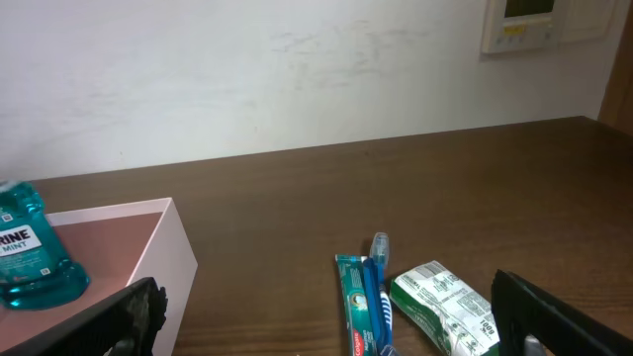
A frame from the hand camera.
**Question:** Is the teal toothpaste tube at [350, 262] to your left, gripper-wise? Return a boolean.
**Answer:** False

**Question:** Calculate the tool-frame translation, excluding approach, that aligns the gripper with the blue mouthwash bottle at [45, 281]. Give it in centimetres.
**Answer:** Left: 26.3 centimetres, down: 15.0 centimetres.

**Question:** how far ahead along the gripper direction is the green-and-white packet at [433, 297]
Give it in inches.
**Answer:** 4.8 inches.

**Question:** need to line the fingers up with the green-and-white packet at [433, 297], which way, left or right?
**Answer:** Right.

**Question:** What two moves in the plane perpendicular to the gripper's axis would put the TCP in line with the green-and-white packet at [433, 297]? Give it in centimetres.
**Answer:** Right: 9.6 centimetres, down: 12.3 centimetres.

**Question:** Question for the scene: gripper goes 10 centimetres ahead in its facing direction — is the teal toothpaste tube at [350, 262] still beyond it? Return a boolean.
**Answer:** True

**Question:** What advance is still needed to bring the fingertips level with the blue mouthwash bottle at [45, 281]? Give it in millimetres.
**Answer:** 166 millimetres.

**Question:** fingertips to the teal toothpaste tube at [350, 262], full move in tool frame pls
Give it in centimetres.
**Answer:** Right: 3.6 centimetres, down: 14.4 centimetres, forward: 19.0 centimetres.

